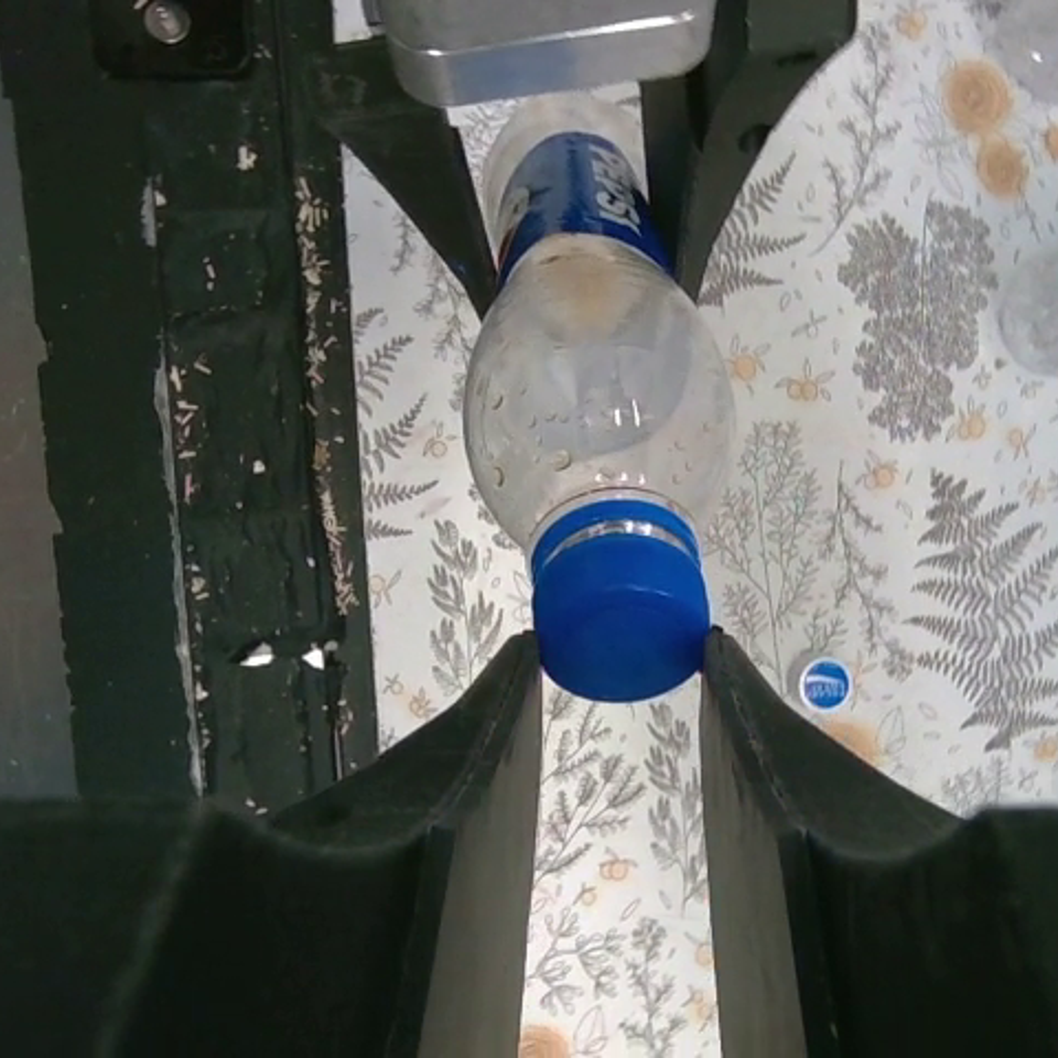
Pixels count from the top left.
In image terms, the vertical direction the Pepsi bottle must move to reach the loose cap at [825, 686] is down.
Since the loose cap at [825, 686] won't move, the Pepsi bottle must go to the right in the image to meet it.
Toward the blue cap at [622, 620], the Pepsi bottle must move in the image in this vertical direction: down.
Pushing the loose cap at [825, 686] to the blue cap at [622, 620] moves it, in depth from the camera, closer
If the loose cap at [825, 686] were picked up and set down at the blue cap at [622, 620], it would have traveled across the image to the left.
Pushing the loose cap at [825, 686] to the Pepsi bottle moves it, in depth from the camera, closer
